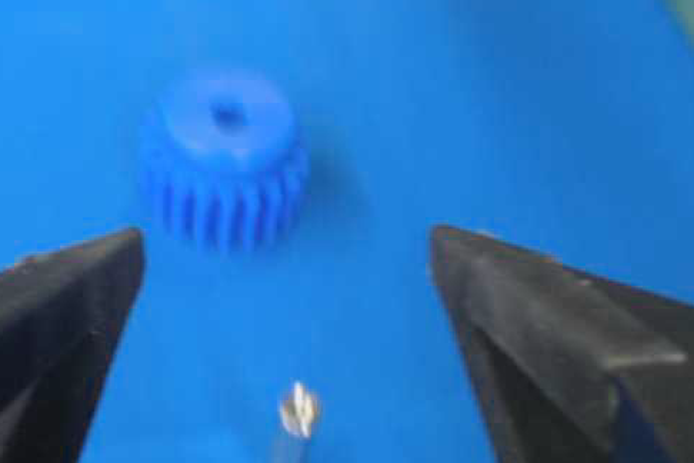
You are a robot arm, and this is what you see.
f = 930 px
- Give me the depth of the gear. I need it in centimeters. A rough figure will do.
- 33 centimeters
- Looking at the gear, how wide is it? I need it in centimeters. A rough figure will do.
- 6 centimeters
